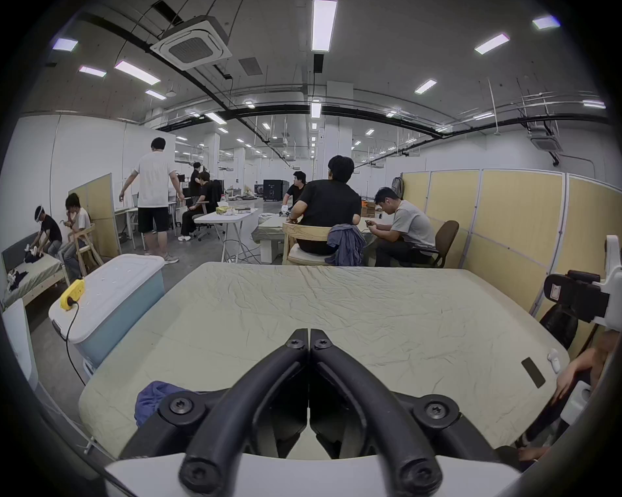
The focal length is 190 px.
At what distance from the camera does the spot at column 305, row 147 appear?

The estimated depth of the spot at column 305, row 147 from the camera is 6.65 m.

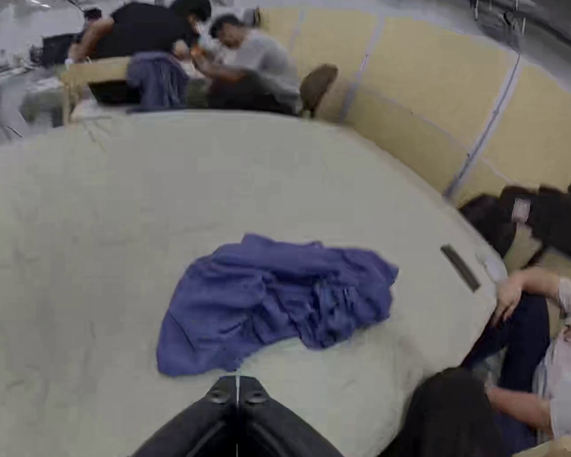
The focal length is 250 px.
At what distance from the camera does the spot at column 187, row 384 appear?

The estimated depth of the spot at column 187, row 384 from the camera is 0.24 m.

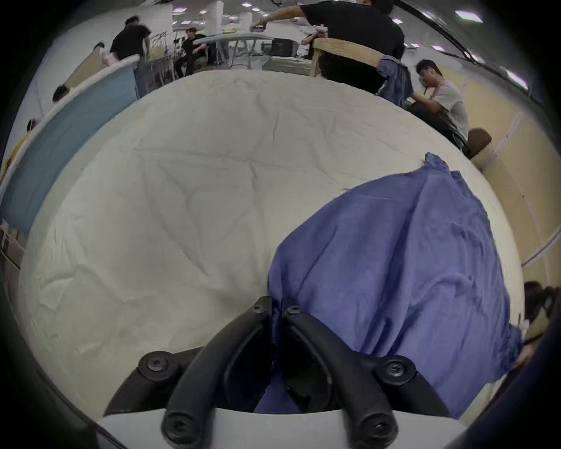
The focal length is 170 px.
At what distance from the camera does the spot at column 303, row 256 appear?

The estimated depth of the spot at column 303, row 256 from the camera is 0.11 m.

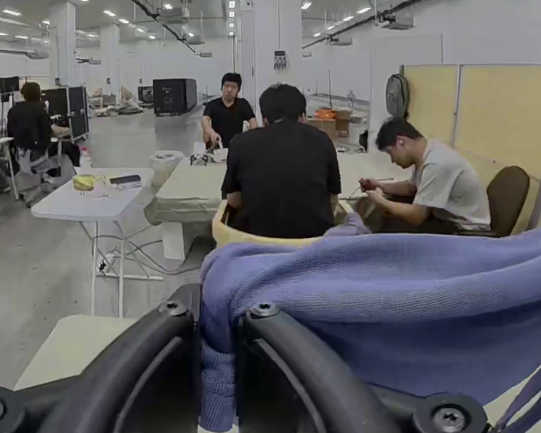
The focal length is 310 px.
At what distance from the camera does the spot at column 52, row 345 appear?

The estimated depth of the spot at column 52, row 345 from the camera is 0.72 m.

